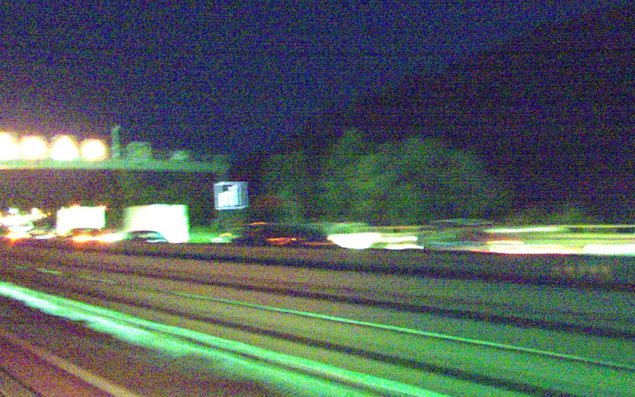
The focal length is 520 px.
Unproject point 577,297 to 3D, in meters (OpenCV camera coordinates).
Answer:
(1.12, 0.41, 2.11)

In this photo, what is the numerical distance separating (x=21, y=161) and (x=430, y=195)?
30081 mm

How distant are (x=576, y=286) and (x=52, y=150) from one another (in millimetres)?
45876

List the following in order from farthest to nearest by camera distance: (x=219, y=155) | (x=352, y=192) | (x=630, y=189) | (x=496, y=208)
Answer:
(x=630, y=189), (x=219, y=155), (x=352, y=192), (x=496, y=208)

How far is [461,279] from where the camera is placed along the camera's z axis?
258 cm

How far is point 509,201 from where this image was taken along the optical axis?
38984mm

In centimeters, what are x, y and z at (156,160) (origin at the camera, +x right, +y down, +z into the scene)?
(-1370, -316, 4746)

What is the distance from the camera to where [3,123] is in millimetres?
40678

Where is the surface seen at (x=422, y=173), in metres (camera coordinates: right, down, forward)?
(7.66, -1.74, 37.44)

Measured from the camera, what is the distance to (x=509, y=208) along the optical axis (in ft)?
127

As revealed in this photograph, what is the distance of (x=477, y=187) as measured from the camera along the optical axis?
3502 cm

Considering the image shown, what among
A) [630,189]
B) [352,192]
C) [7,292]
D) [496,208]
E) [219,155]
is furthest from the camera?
[630,189]

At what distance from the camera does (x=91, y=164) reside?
44.4m

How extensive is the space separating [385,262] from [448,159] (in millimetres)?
36068

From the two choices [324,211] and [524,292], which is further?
[324,211]

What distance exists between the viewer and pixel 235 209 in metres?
50.8

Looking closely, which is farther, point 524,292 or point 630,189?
point 630,189

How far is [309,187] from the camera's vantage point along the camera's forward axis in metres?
46.3

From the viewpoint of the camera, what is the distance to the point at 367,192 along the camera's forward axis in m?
38.9

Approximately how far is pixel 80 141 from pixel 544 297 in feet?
150

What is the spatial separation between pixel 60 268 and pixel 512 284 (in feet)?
21.2

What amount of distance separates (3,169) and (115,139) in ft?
26.5
